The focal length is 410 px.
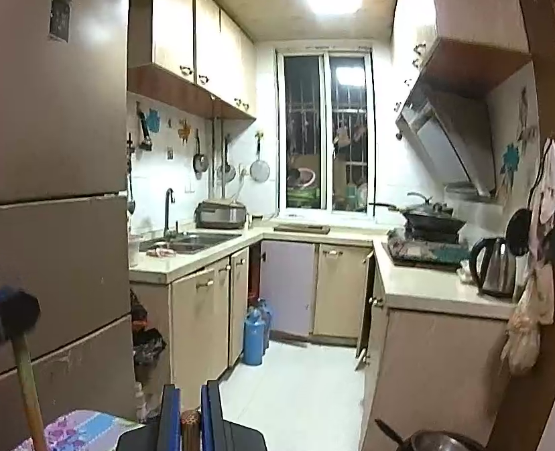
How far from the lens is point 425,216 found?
188.1 cm

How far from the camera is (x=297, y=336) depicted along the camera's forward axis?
9.695 ft

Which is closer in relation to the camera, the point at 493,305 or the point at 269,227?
the point at 493,305

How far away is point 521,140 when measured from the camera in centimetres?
142.2

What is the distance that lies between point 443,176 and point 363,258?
2.521 feet

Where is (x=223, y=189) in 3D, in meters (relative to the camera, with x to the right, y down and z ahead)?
(-0.435, -0.292, 3.363)

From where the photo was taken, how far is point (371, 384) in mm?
1580

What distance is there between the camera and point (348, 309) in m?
2.786

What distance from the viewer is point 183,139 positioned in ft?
9.317

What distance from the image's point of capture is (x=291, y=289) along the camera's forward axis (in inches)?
113.52

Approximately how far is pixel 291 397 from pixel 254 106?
214.4cm

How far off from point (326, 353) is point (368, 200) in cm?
127.9

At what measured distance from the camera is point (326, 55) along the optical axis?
3226 mm

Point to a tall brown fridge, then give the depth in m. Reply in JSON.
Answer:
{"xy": [29, 178], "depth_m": 0.732}

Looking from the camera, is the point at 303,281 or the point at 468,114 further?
the point at 303,281

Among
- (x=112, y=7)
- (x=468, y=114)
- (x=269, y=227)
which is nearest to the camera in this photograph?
(x=112, y=7)

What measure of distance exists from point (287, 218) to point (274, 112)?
0.867 meters

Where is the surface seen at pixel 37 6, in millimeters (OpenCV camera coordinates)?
(-481, -507, 701)
